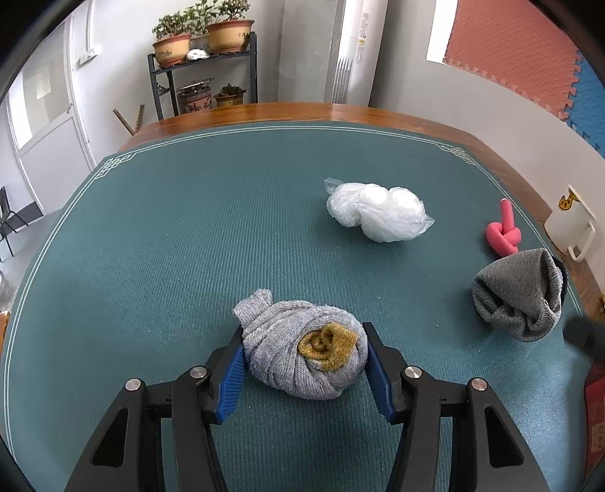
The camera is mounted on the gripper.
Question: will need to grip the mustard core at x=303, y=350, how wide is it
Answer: Approximately 19mm.

